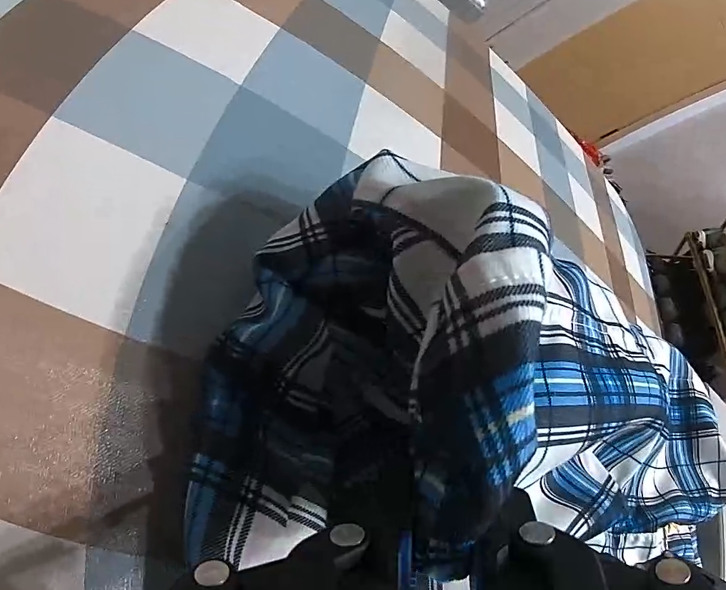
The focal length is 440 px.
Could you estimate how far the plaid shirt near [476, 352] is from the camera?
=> 0.076 m.
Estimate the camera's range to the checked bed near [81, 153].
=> 0.120 m.
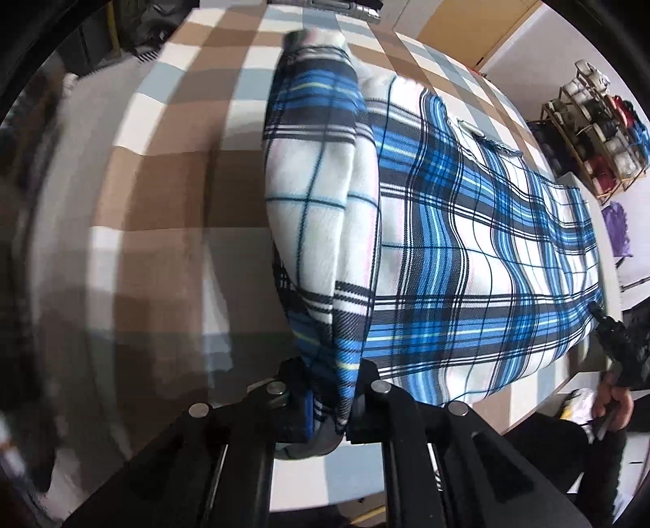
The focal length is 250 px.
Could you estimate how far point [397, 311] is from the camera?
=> 0.133 m.
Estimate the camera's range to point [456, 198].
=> 0.159 m.
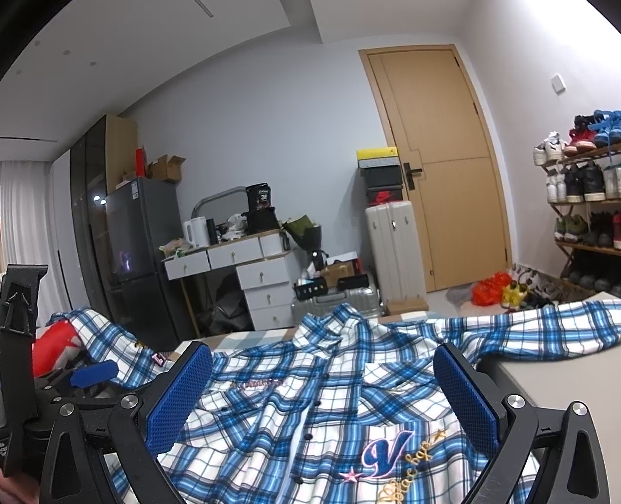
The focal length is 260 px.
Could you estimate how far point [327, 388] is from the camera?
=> 0.360 m.
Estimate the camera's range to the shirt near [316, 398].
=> 0.340 m.
